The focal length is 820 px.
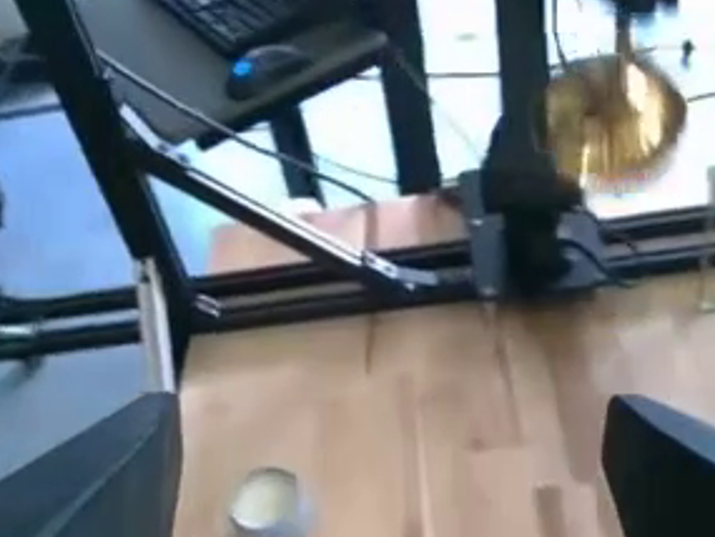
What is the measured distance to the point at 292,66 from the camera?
1.122 m

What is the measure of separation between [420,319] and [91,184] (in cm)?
218.4

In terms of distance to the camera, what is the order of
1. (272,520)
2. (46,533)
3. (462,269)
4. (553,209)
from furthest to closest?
(462,269) → (553,209) → (272,520) → (46,533)

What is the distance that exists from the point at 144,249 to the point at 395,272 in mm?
244

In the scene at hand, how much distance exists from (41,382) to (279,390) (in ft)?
5.042

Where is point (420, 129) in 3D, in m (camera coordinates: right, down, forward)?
(0.098, -0.221, 1.307)

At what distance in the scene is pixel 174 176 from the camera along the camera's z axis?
721 millimetres

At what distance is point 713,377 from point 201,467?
0.451 meters

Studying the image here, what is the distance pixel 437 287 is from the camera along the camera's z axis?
2.677 ft

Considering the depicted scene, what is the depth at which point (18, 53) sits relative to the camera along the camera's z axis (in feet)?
12.168

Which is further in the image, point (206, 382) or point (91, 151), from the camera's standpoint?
point (206, 382)

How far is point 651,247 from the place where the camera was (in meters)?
0.817

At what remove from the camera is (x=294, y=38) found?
1.180 metres

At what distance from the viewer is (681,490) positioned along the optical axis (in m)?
0.089

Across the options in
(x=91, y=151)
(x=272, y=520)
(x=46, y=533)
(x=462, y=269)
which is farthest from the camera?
(x=462, y=269)

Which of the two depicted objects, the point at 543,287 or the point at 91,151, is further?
the point at 543,287

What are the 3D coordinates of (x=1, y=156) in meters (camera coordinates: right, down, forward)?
(-1.350, -0.422, 3.040)

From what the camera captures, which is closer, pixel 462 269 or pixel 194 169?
pixel 194 169

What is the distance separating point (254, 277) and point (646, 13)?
2.094 feet

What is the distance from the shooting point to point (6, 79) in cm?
360.2

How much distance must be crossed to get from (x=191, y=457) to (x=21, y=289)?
1844 millimetres

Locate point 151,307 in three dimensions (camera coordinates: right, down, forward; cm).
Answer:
(-20.0, 3.8, 78.4)

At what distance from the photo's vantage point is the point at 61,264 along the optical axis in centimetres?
243.2
